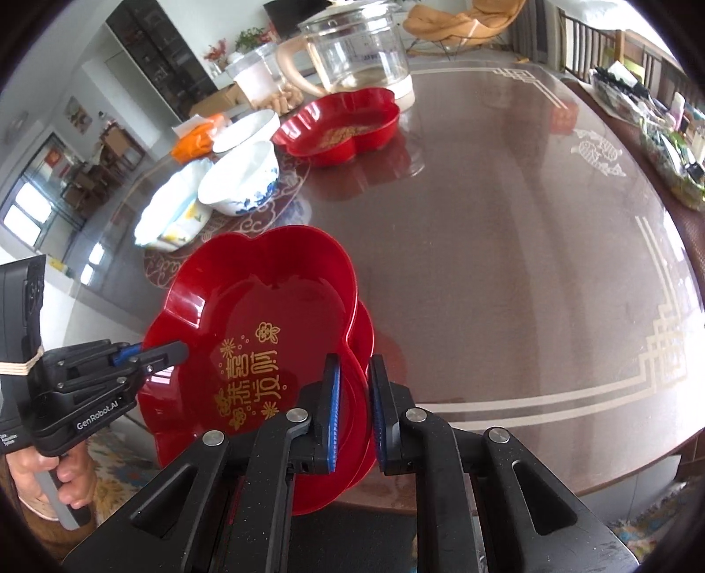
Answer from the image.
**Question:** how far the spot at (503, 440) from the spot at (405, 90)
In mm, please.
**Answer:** 471mm

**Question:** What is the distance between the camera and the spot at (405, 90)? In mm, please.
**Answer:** 348mm

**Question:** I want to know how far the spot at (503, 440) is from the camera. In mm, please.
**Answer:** 63mm

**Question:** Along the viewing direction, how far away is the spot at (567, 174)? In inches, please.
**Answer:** 8.1in

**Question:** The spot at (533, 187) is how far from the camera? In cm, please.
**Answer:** 21.2cm

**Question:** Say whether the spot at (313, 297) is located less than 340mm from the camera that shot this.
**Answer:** Yes

